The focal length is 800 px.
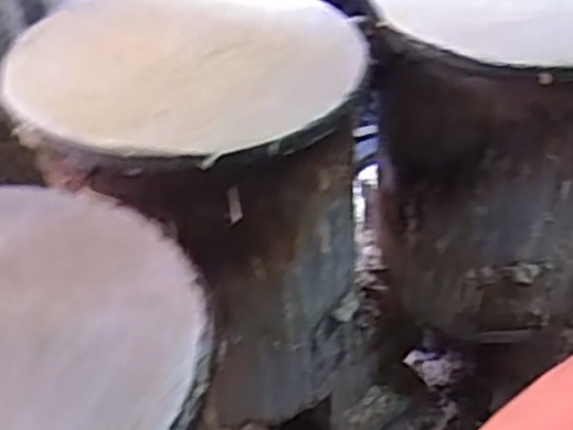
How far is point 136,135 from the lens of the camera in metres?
0.797

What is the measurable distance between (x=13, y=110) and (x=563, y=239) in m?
0.714

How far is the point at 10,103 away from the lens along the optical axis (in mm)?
841

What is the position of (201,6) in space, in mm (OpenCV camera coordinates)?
(-96, -242, 947)

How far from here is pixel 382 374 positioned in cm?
134.8

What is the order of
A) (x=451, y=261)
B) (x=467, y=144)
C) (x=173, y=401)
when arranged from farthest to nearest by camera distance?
(x=451, y=261), (x=467, y=144), (x=173, y=401)

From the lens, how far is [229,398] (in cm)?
99.8

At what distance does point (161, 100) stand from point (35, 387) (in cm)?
37.2

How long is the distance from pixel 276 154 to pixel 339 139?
0.091 m

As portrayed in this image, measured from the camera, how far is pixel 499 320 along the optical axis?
3.801ft

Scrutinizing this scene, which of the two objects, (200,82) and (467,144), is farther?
(467,144)

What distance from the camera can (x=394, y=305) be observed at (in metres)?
1.210

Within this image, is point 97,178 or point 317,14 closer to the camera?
point 97,178

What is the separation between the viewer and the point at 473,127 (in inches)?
37.25

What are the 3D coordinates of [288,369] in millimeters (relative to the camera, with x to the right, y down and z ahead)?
(4, 198, 1017)

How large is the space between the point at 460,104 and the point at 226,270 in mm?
330

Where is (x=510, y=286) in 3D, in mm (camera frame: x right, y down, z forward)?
(318, 101, 1105)

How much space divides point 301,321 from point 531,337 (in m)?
0.422

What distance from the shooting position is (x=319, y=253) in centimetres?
94.2

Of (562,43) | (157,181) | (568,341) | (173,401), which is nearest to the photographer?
(173,401)

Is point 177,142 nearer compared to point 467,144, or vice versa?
point 177,142

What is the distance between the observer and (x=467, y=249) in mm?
1069

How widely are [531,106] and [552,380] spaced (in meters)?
0.611
